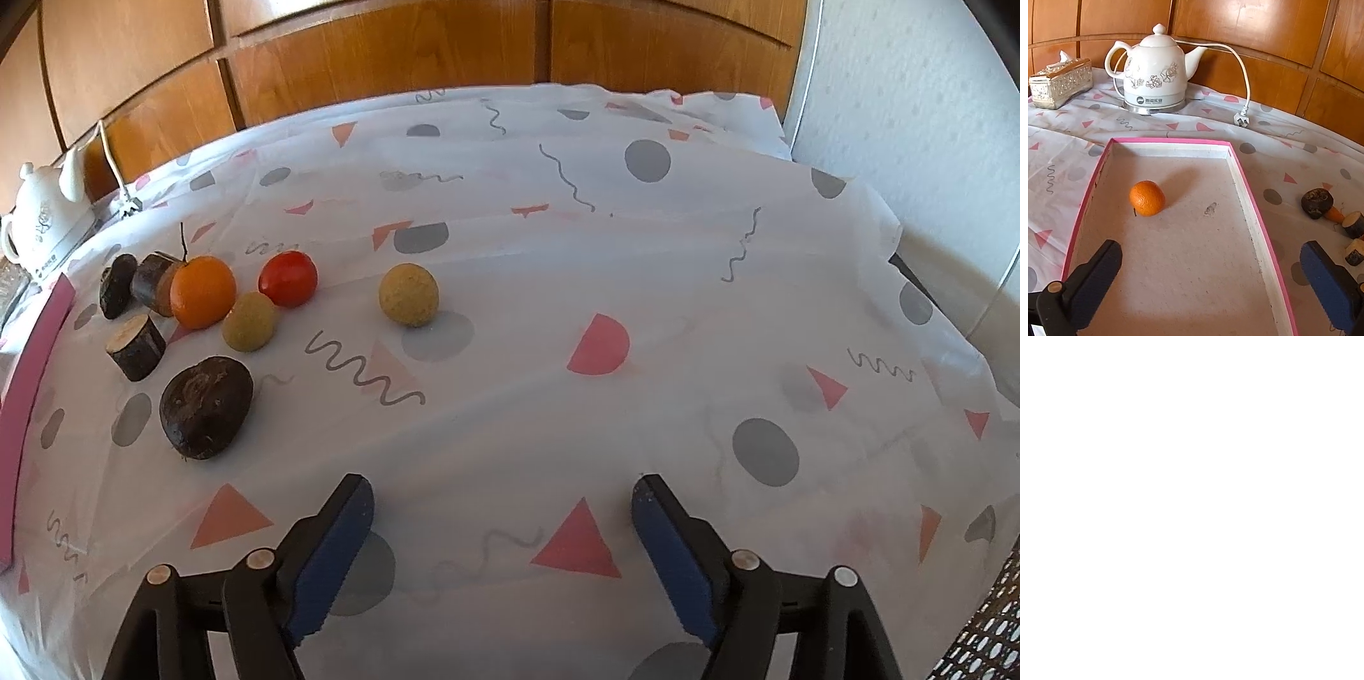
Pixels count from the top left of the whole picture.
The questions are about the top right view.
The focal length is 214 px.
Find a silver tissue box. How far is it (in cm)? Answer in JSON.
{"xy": [1060, 83], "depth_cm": 39.9}
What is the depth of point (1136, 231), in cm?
21.2
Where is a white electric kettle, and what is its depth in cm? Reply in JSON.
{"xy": [1153, 75], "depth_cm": 38.0}
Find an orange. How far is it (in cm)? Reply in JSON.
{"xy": [1147, 198], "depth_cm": 20.9}
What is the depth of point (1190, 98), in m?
0.521
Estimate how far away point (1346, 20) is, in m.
0.310
